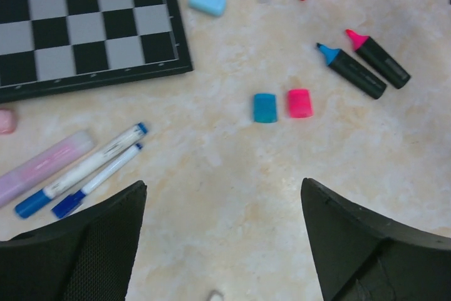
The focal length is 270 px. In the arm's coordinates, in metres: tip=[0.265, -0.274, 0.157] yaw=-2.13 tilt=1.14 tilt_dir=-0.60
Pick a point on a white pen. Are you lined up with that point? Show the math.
White pen: pixel (71, 203)
Spot straight below the gripper: (212, 204)
Error right in the picture ≈ -0.137 m
Error up in the picture ≈ -0.002 m
Picture right, in the arm's axes = (cos(yaw), sin(yaw)) = (cos(-2.13), sin(-2.13)) = (-0.531, -0.848)
Picture up, in the arm's axes = (-sin(yaw), cos(yaw)) = (0.848, -0.531)
Move = error right × picture right + error up × picture up = -0.137 × (-0.531, -0.848) + (-0.002) × (0.848, -0.531) = (0.071, 0.117) m
Target = tip + move = (0.265, -0.274) + (0.071, 0.117) = (0.336, -0.157) m
Distance to move = √(0.071² + 0.117²) = 0.137 m
Lined up (within 0.02 m)? 0.137 ≥ 0.02, so no
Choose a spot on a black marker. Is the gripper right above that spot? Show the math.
Black marker: pixel (341, 63)
Spot straight below the gripper: (212, 204)
Error right in the picture ≈ 0.150 m
Error up in the picture ≈ 0.165 m
Picture right, in the arm's axes = (cos(yaw), sin(yaw)) = (cos(-2.13), sin(-2.13)) = (-0.531, -0.848)
Picture up, in the arm's axes = (-sin(yaw), cos(yaw)) = (0.848, -0.531)
Move = error right × picture right + error up × picture up = 0.150 × (-0.531, -0.848) + 0.165 × (0.848, -0.531) = (0.060, -0.215) m
Target = tip + move = (0.265, -0.274) + (0.060, -0.215) = (0.325, -0.489) m
Distance to move = √(0.060² + (-0.215)²) = 0.223 m
Lined up (within 0.02 m)? 0.223 ≥ 0.02, so no
